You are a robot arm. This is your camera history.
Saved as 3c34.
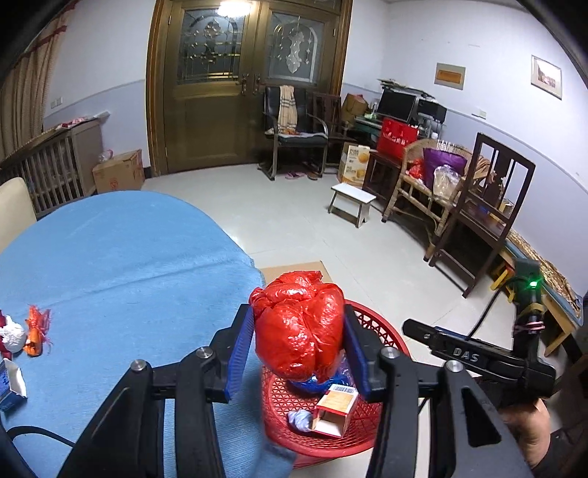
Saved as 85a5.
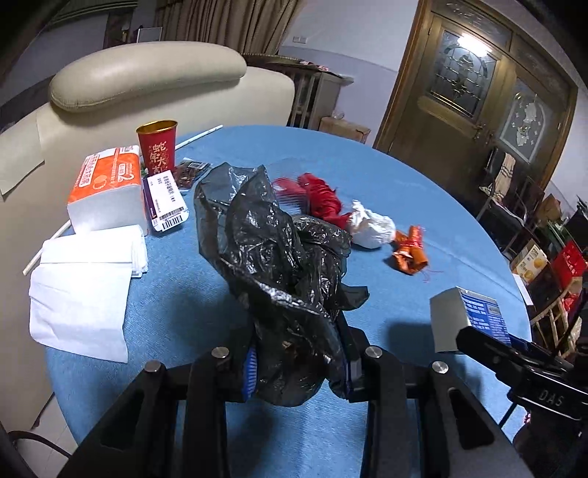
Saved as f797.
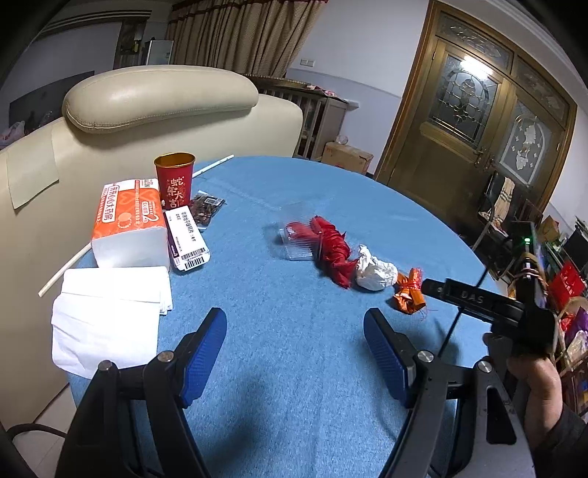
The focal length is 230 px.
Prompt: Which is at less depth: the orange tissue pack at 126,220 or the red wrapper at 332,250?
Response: The orange tissue pack.

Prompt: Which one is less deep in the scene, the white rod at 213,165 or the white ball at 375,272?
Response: The white ball.

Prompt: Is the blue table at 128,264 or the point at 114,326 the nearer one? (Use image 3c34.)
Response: The point at 114,326.

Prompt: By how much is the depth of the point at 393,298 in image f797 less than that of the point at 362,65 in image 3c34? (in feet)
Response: 5.8ft.

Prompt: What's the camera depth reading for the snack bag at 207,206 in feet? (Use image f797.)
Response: 1.2ft.

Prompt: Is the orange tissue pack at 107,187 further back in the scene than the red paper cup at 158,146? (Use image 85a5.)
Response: No.

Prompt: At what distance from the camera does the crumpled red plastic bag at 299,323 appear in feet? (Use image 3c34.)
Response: 0.3ft.

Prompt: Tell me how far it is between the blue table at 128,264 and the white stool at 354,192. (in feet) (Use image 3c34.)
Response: 5.1ft.

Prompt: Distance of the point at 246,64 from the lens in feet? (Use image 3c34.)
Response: 5.8ft.

